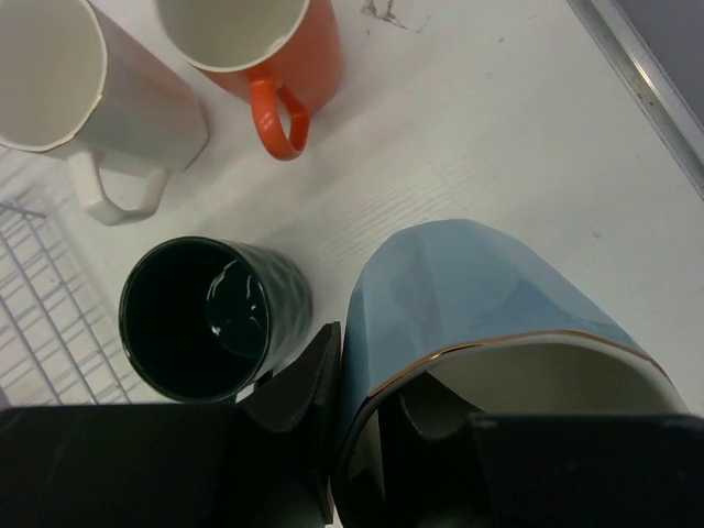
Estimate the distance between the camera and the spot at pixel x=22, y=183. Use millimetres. Roughly 342 millimeters.
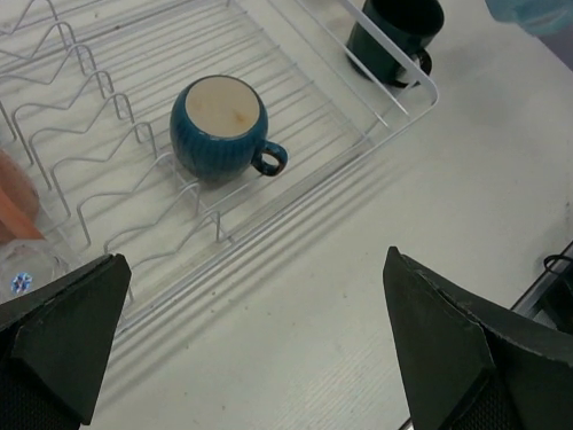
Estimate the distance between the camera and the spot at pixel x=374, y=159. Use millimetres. Roughly 495 millimeters.
